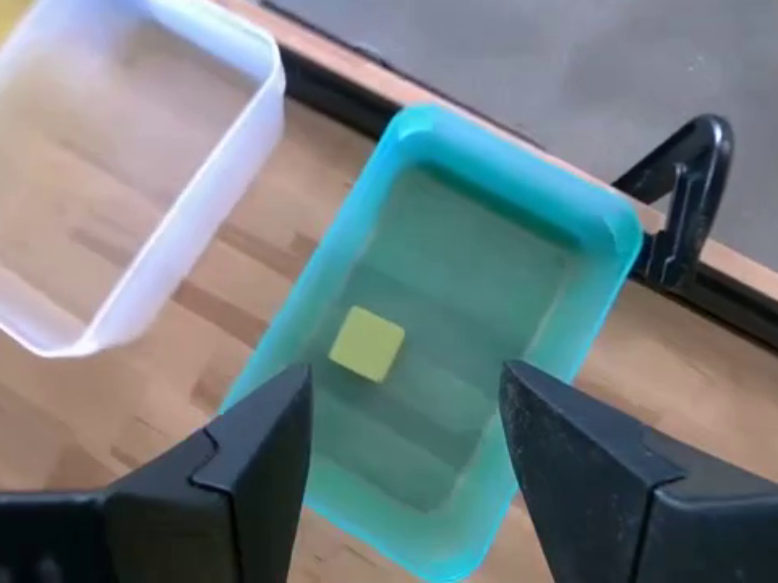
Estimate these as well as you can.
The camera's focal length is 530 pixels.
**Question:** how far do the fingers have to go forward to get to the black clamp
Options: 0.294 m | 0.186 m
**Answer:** 0.186 m

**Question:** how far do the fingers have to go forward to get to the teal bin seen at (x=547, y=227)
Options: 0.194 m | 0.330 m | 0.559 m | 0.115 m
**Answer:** 0.194 m

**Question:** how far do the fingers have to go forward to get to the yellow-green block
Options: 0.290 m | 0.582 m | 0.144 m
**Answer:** 0.144 m

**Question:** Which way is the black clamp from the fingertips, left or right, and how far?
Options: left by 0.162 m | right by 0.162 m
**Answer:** right by 0.162 m

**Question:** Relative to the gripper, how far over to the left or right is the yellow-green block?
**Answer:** left by 0.010 m

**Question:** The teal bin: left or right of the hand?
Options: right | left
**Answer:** right

